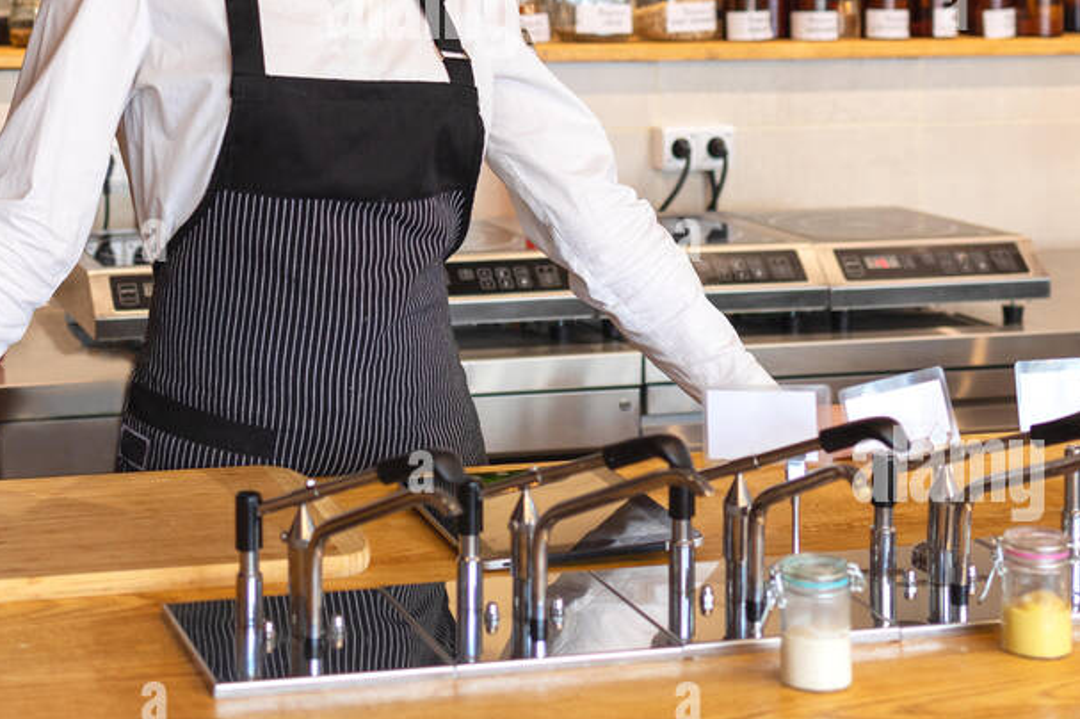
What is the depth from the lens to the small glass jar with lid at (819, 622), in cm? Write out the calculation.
Opposite edges: (813, 553), (813, 692)
Physical span parallel to the image plane ~ 9.2 cm
Span in pixels = 692 - 553 = 139 px
Focal length ~ 2210 px
Distance = focal length * physical span / span in pixels = 2210 * 9.2 / 139 = 146.3 cm
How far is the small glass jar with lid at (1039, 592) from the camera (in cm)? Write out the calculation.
Opposite edges: (1034, 526), (1036, 659)
Physical span parallel to the image plane ~ 9.3 cm
Span in pixels = sqrt((1036 - 1034)**2 + (659 - 526)**2) = 133 px
Distance = focal length * physical span / span in pixels = 2210 * 9.3 / 133 = 154.5 cm
